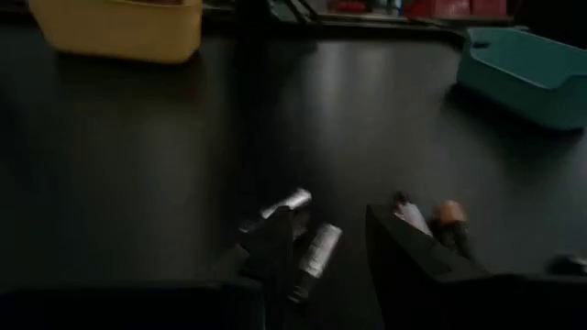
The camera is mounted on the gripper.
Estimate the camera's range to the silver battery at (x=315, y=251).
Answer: 14.8 cm
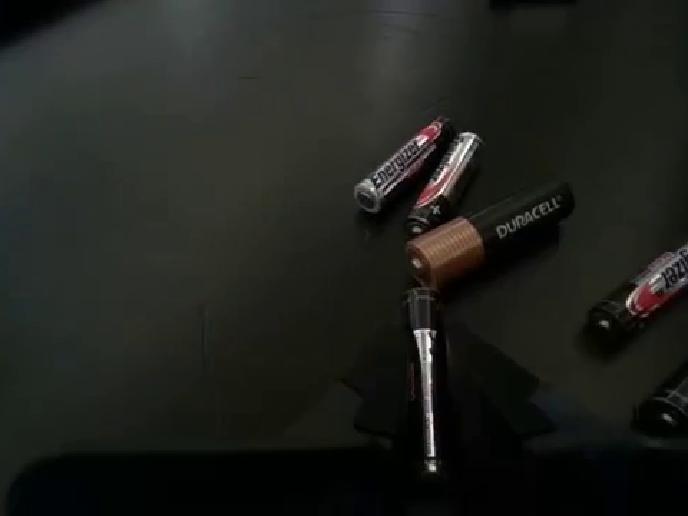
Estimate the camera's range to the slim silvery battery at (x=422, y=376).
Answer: 8.1 cm
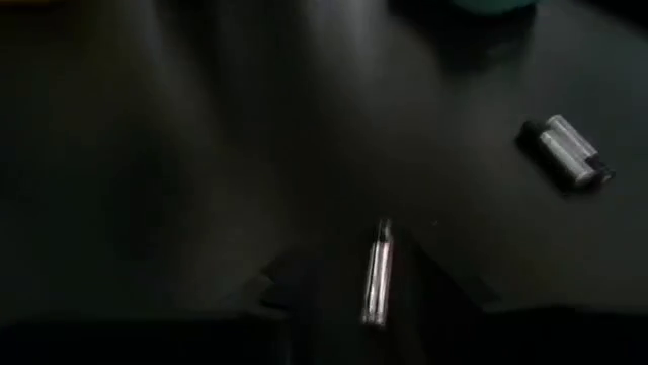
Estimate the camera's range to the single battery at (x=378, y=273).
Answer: 13.5 cm
